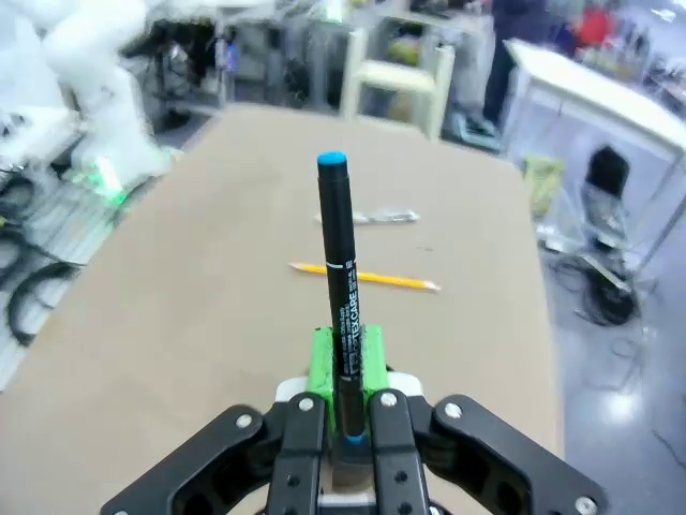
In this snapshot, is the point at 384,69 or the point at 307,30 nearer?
the point at 384,69

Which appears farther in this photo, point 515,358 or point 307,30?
point 307,30

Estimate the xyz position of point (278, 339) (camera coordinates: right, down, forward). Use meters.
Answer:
(-0.068, 0.077, 0.393)

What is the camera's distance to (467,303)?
455mm

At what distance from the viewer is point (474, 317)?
0.441 metres

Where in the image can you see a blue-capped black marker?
[338,247]

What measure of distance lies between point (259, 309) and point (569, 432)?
4.587 ft

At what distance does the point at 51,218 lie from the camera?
0.650 meters

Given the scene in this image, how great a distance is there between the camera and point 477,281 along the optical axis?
0.481m

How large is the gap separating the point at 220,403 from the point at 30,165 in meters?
0.868

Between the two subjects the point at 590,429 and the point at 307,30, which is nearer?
the point at 590,429

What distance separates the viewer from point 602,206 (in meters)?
2.112

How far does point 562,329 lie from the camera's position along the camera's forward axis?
5.178 ft

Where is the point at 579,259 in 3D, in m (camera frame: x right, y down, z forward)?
(1.312, -0.032, 1.893)

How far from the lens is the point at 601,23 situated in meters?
2.247

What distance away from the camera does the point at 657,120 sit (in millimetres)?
1425

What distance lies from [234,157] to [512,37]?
6.943 feet

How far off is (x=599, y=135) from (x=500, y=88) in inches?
51.48
